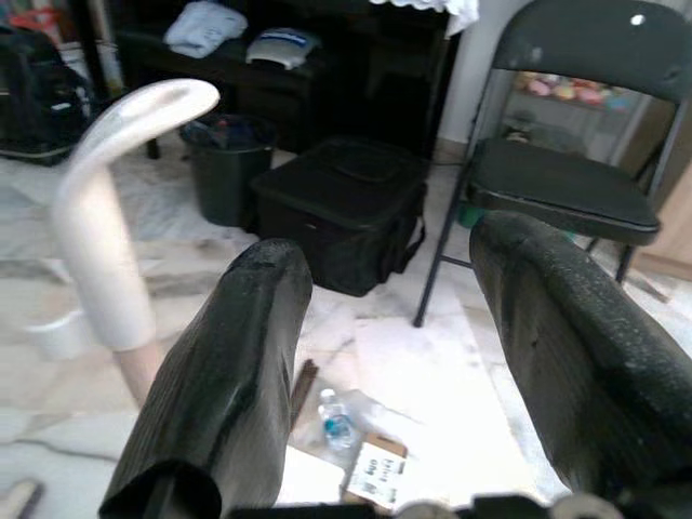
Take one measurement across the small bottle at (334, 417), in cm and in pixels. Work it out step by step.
Physical size ≈ 12.0 cm
Edges: (325, 390), (345, 449)
Size in pixels = √((345 − 325)² + (449 − 390)²) = 62 px
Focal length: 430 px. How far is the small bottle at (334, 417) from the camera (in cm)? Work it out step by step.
Depth = focal length × physical size ÷ size in pixels = 430 × 12.0 ÷ 62 = 83.2 cm
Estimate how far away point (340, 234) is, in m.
1.019
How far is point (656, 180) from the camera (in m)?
0.952
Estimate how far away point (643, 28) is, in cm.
92.8
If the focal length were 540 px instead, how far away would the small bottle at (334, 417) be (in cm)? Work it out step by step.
Depth = focal length × physical size ÷ size in pixels = 540 × 12.0 ÷ 62 = 104.5 cm
